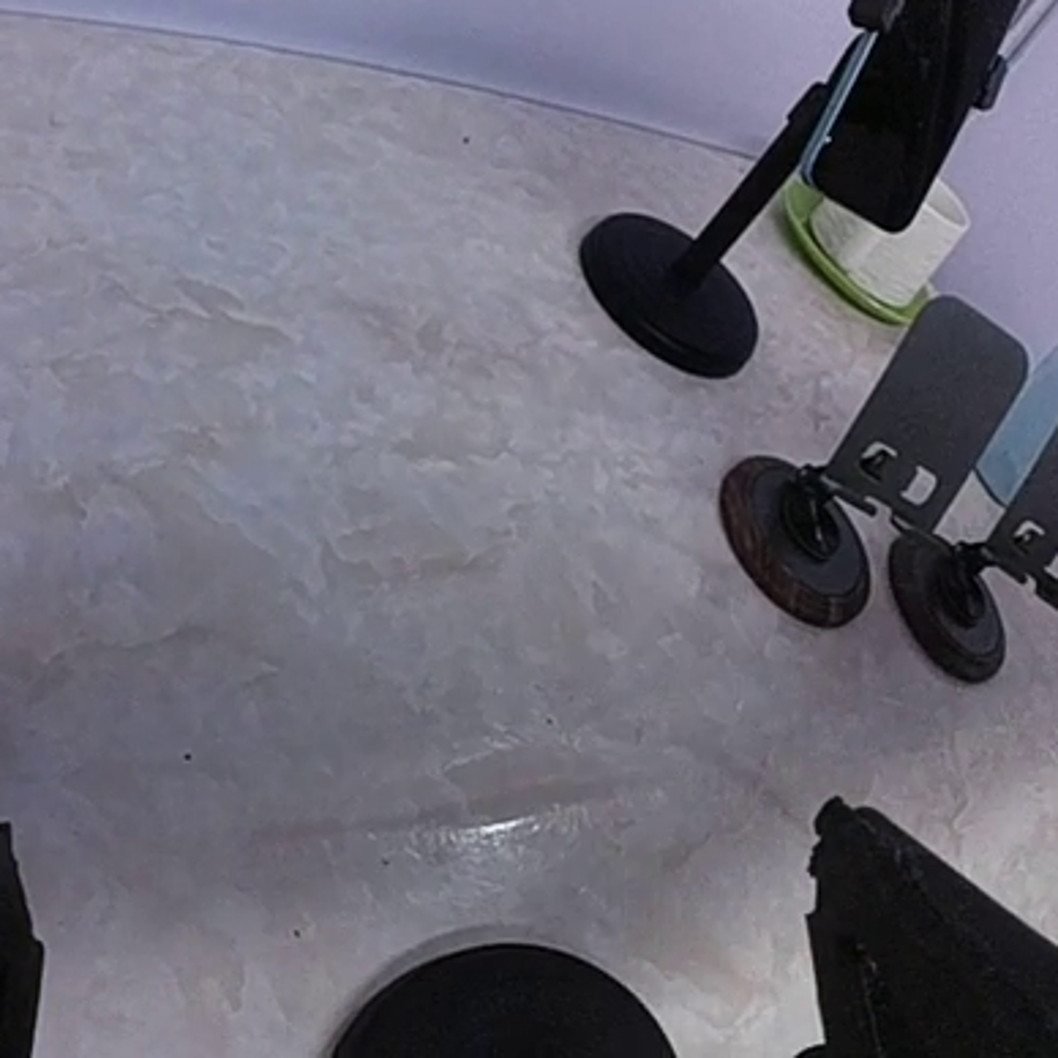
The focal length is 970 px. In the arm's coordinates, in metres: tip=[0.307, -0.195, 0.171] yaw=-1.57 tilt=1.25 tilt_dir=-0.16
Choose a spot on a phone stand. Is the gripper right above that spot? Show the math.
Phone stand: pixel (942, 396)
Where the gripper would land: (144, 1022)
Gap right in the picture ≈ 0.272 m
Gap up in the picture ≈ 0.225 m
Picture right, in the arm's axes = (cos(yaw), sin(yaw)) = (cos(-1.57), sin(-1.57)) = (0.001, -1.000)
Picture up, in the arm's axes = (-sin(yaw), cos(yaw)) = (1.000, 0.001)
Move = gap right * picture right + gap up * picture up = 0.272 * (0.001, -1.000) + 0.225 * (1.000, 0.001) = (0.225, -0.272) m
Goal = tip + move = (0.307, -0.195) + (0.225, -0.272) = (0.532, -0.467) m
Length of the move = sqrt(0.225^2 + (-0.272)^2) = 0.353 m
Lined up (within 0.02 m)? 0.353 >= 0.02, so no
